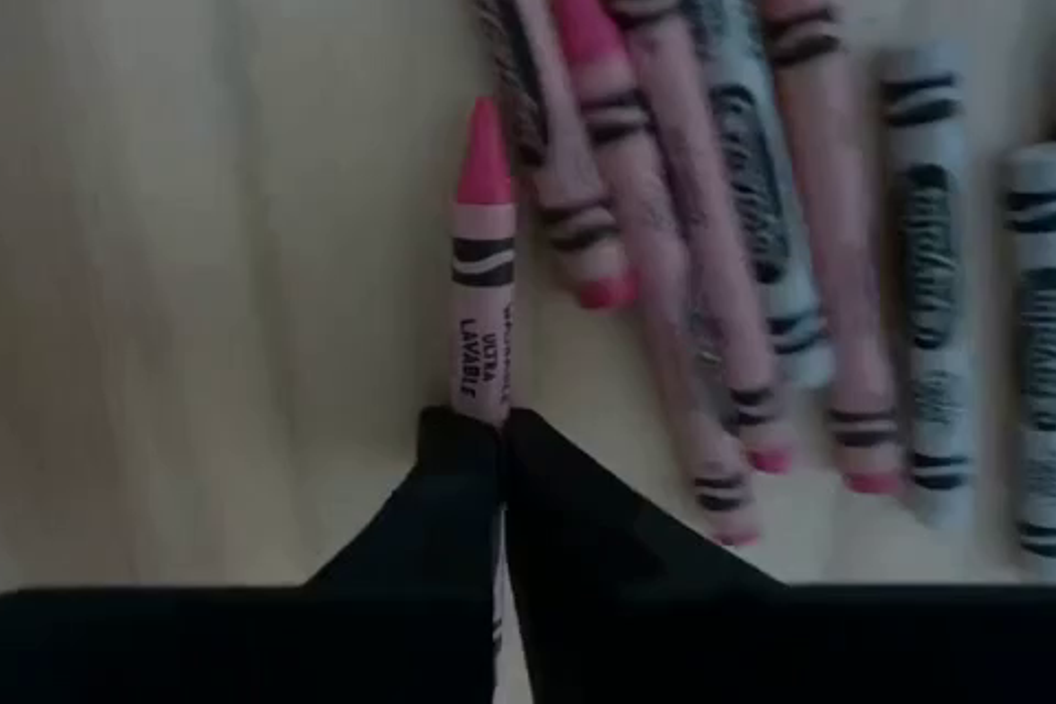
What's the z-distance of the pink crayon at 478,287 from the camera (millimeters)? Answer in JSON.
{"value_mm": 89}
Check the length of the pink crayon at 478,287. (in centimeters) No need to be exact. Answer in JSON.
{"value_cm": 4}
